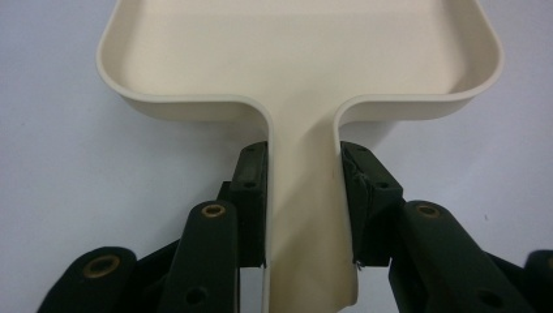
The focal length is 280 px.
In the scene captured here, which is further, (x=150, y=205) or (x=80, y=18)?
(x=80, y=18)

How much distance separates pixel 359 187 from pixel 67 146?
18.5cm

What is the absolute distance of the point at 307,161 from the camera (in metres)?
0.10

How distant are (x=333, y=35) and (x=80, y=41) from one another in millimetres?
190

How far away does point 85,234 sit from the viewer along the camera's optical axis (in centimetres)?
15.9

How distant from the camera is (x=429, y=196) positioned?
15.9 centimetres

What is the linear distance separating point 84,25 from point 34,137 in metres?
0.09

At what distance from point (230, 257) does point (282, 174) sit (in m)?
0.05

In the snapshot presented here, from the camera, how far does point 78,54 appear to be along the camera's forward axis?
204 millimetres

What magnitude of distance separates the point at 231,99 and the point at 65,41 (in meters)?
0.19

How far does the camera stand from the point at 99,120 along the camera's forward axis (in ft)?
0.60

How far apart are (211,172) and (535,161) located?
18.9 centimetres

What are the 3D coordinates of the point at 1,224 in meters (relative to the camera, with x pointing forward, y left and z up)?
(0.165, 0.160, -0.040)

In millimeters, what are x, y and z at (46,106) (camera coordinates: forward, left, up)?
(190, 156, 34)

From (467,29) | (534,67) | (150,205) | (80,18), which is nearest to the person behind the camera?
(467,29)

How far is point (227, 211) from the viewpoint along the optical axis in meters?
0.07

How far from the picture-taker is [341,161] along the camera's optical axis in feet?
0.30

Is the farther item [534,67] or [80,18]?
[80,18]

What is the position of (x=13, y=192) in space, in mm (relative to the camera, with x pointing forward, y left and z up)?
(169, 159, -21)

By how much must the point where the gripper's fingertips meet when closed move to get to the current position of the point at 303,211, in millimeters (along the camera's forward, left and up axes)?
(-19, 1, -11)

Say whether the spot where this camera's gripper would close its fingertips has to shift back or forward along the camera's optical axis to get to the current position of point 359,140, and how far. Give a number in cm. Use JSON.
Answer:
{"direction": "forward", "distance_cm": 5.9}

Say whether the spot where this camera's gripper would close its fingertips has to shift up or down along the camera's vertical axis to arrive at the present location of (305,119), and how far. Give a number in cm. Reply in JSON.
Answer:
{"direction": "up", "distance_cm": 2.2}

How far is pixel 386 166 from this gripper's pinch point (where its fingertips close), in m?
0.08

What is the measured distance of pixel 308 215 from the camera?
3.69 inches

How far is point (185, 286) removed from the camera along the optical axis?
48 mm

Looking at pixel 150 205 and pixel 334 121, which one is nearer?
pixel 334 121

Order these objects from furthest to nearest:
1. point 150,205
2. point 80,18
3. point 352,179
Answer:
1. point 80,18
2. point 150,205
3. point 352,179
